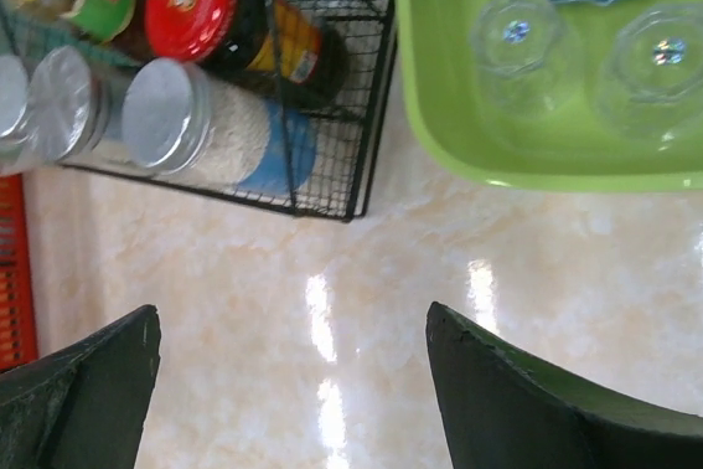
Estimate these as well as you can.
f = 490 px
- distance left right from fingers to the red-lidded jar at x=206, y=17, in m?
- 0.048 m left
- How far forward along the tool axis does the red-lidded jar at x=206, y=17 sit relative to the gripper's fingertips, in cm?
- 17.4 cm
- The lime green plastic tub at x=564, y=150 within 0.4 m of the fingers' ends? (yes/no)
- Yes
